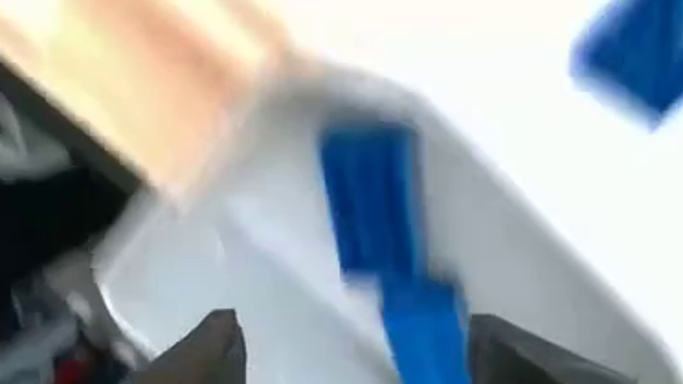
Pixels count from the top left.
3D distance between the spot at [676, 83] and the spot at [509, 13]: 6 centimetres
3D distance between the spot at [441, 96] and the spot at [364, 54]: 3 centimetres
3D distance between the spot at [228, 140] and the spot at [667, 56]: 17 centimetres
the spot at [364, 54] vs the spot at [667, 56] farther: The spot at [364, 54]
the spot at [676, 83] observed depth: 19 centimetres
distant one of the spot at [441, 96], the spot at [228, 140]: The spot at [228, 140]
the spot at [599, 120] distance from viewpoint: 21 centimetres
